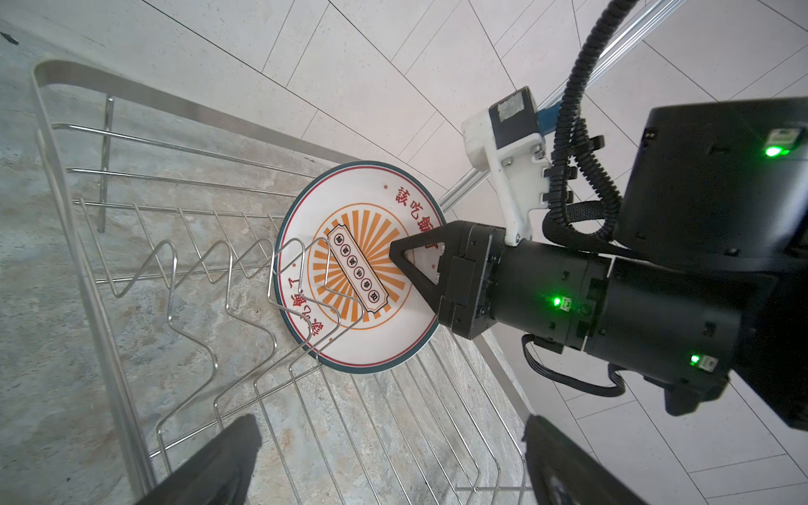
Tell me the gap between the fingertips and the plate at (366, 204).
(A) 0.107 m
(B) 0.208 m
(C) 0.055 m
(B) 0.208 m
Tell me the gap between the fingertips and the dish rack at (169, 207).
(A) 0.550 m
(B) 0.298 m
(B) 0.298 m
